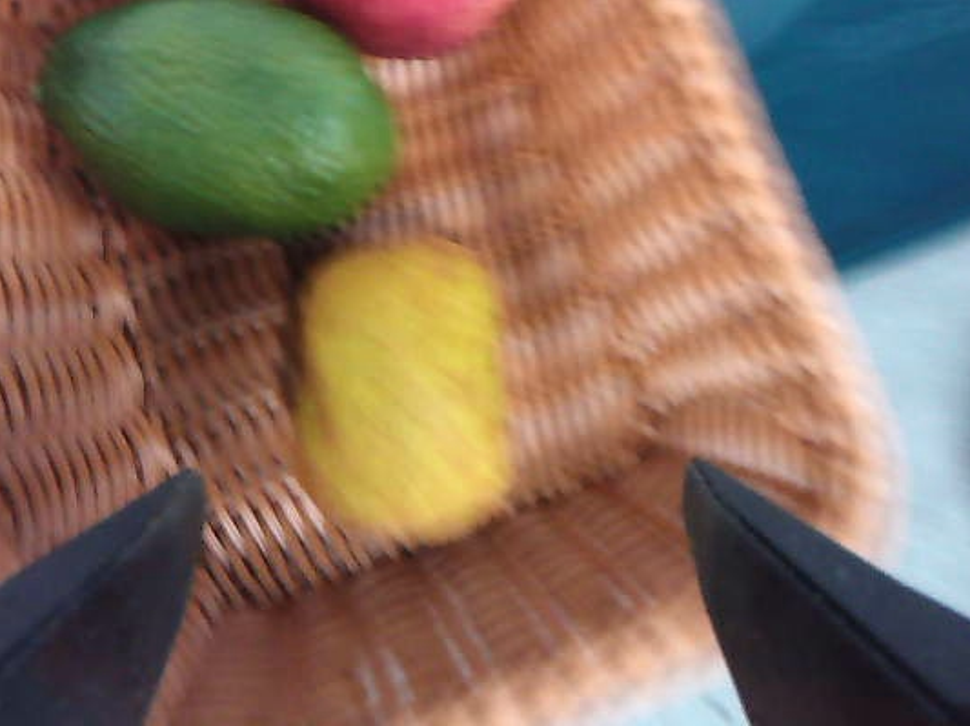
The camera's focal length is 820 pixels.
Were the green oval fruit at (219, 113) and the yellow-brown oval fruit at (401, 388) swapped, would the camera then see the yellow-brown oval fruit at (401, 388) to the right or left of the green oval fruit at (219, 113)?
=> left
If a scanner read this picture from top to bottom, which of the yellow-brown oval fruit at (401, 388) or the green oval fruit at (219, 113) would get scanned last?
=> the yellow-brown oval fruit
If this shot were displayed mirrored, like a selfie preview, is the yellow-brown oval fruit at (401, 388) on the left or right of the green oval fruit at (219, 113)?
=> left
